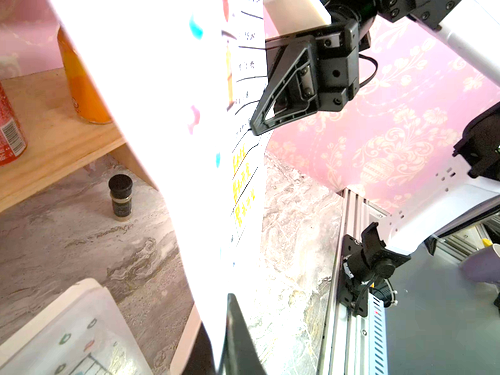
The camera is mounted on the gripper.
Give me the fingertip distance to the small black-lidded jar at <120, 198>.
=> 0.370 meters
